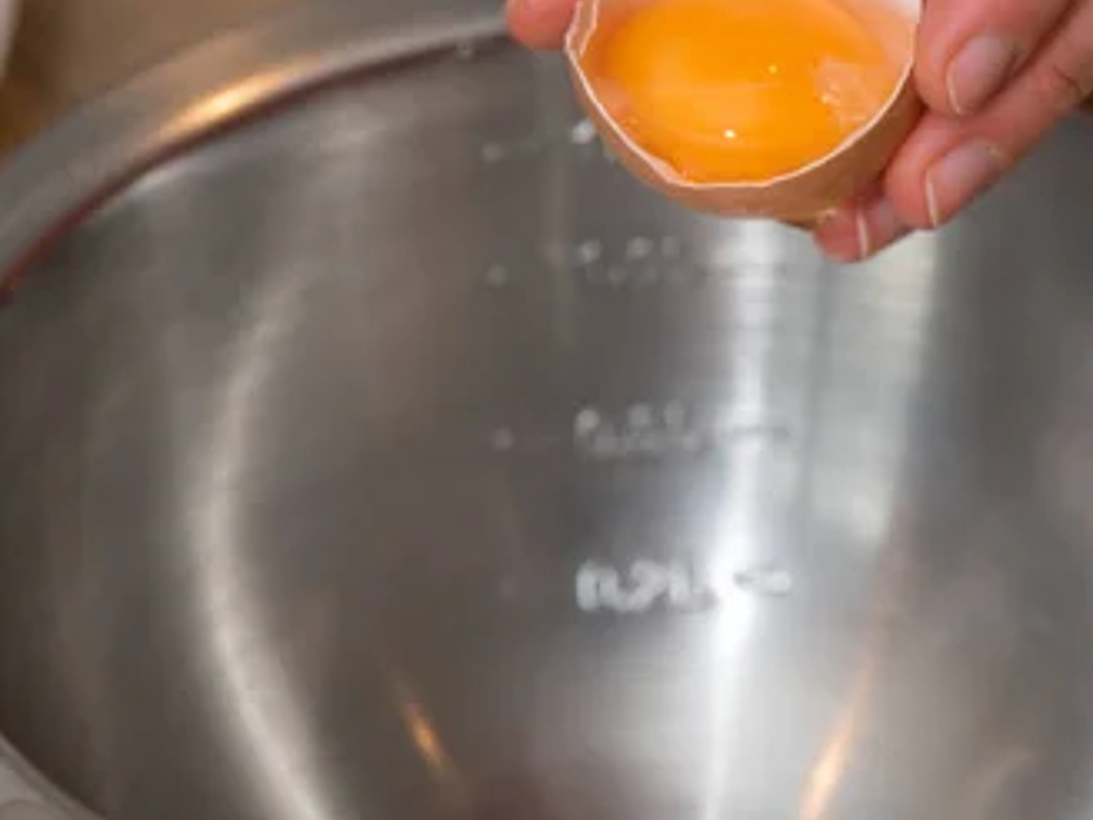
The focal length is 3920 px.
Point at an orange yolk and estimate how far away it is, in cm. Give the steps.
Location: (748, 71)
Edges: (594, 85), (908, 55)
Span in the image = √((908 - 594)² + (85 - 55)²) = 315 px
Actual span ≈ 3.9 cm
Distance = focal length × actual span / span in the image = 3920 × 3.9 / 315 = 48.5 cm
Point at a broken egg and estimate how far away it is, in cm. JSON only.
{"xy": [751, 28], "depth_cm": 48.5}
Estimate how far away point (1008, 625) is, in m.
0.528
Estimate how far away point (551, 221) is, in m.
0.543
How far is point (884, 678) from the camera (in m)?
0.538
